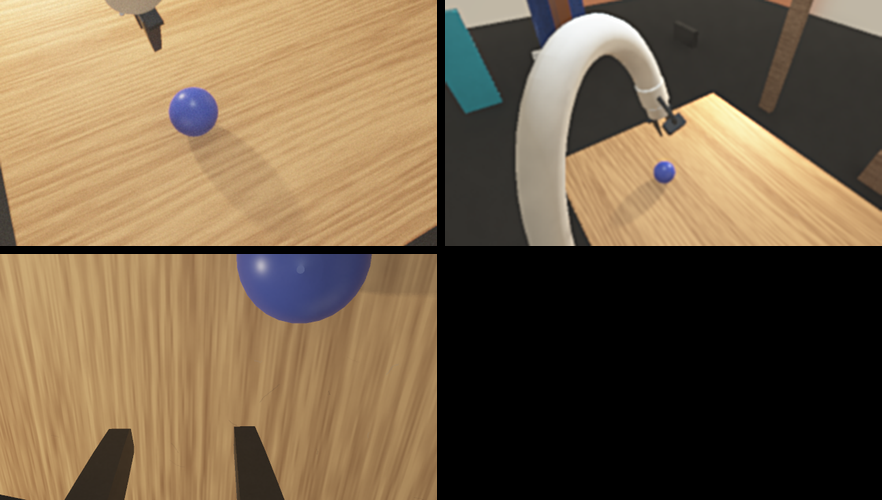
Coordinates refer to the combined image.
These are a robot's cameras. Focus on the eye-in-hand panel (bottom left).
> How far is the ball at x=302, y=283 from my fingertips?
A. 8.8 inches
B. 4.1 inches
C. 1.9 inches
B. 4.1 inches
